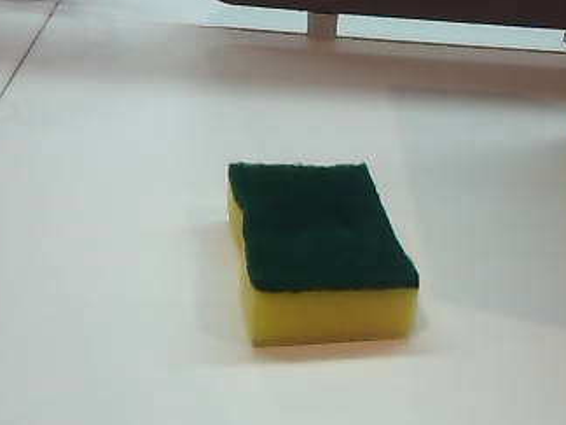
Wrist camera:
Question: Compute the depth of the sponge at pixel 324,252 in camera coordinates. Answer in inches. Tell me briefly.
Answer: Seen from the camera, the sponge at pixel 324,252 lies at a depth of 13.1 inches.

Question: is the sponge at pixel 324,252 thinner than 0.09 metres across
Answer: yes

